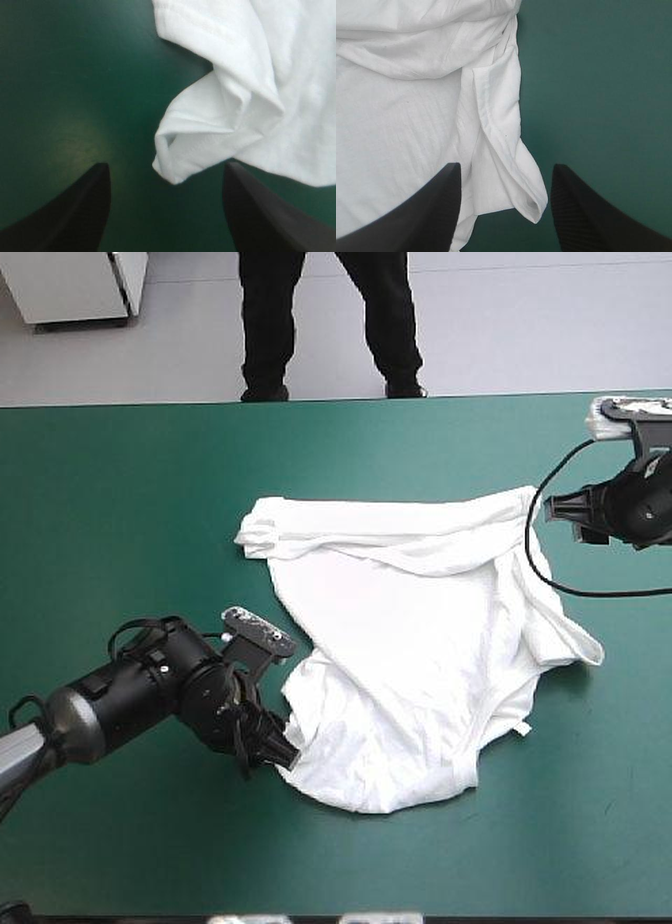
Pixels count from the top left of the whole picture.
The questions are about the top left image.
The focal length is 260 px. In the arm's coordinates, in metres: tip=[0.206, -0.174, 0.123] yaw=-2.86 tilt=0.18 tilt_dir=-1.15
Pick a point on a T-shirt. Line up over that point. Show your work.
T-shirt: pixel (220, 126)
Where the gripper would land: (169, 153)
Gap right in the image ≈ 0.030 m
Gap up in the image ≈ 0.016 m
Image right, in the arm's axes = (cos(yaw), sin(yaw)) = (cos(-2.86), sin(-2.86)) = (-0.961, -0.278)
Image up, in the arm's axes = (-sin(yaw), cos(yaw)) = (0.278, -0.961)
Move = gap right · image right + gap up · image up = 0.030 · (-0.961, -0.278) + 0.016 · (0.278, -0.961) = (-0.024, -0.024) m
Target = tip + move = (0.206, -0.174) + (-0.024, -0.024) = (0.182, -0.198) m
Length of the move = √((-0.024)² + (-0.024)²) = 0.034 m
Lined up already (within 0.02 m)? 0.034 ≥ 0.02, so no
